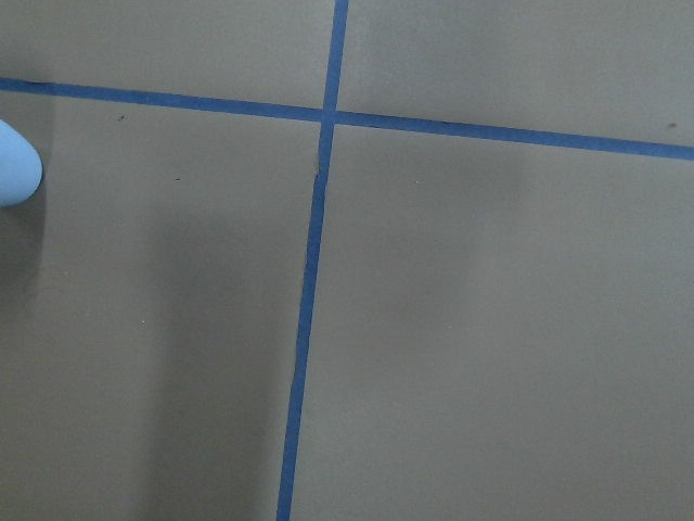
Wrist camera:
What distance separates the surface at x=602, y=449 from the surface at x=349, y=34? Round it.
Approx. 0.37 m

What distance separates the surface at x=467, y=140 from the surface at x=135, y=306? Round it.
Approx. 0.29 m

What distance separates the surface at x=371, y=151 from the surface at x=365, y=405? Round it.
Approx. 0.19 m

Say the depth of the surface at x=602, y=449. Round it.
Approx. 0.38 m

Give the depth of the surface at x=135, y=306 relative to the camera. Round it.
Approx. 0.39 m

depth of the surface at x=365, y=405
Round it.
Approx. 0.38 m

